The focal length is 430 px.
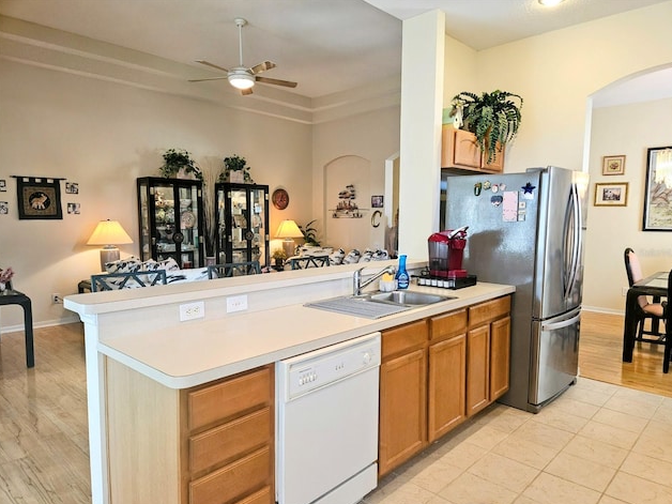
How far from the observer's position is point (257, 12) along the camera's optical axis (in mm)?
4310

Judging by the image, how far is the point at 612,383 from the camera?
3.58 meters

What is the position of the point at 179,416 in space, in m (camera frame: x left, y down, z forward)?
(0.49, 0.51, 1.35)

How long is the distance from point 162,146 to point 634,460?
626cm

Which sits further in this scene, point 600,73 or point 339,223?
point 339,223

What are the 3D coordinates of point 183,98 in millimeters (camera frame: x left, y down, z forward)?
(2267, -2276, 6454)

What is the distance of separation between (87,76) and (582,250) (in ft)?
19.5

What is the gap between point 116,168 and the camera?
5.85 metres

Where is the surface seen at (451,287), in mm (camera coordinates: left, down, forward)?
(-781, 240, 2939)

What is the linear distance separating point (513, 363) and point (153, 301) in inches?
99.8

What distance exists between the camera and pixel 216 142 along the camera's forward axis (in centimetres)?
690

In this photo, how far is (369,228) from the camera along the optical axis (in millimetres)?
7448

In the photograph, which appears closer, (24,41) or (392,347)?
(392,347)

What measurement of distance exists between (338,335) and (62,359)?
3.65 metres

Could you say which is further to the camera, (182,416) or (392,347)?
(392,347)

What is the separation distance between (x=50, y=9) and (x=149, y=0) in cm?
123

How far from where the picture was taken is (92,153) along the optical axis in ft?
18.5

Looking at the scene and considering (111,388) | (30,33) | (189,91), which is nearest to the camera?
(111,388)

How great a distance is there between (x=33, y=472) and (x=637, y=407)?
392 centimetres

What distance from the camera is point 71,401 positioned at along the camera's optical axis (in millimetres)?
3232

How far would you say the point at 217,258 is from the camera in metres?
6.80

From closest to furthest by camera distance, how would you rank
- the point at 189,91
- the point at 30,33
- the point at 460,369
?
the point at 460,369, the point at 30,33, the point at 189,91

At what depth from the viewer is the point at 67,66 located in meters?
5.34
